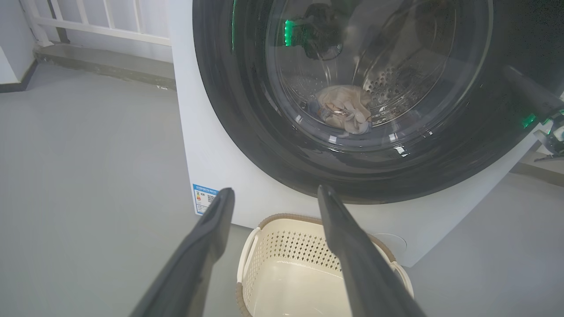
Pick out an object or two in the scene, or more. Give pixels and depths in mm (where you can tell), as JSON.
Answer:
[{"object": "washing machine door", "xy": [246, 123], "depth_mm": 401}, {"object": "clothes", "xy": [343, 108]}]

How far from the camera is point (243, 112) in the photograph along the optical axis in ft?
1.278

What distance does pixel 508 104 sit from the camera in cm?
27.5

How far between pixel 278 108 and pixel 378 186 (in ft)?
0.764

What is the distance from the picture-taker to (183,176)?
0.679 meters

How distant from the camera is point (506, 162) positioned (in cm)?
33.4

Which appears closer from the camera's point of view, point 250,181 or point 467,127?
point 467,127

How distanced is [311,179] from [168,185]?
456 millimetres

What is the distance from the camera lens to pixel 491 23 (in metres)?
0.250

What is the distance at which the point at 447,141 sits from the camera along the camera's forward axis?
33.7 cm

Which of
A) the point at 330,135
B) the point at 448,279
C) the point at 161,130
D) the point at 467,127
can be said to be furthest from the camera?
the point at 161,130

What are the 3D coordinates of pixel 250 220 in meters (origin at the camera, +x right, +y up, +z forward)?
(-0.089, -0.145, 0.596)

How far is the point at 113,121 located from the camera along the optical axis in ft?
2.665

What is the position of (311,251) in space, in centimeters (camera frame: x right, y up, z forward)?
(7.3, -21.1, 54.6)

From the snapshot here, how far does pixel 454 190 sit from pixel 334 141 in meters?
0.239

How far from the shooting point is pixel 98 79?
104.0cm

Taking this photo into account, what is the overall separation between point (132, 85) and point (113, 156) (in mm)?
596
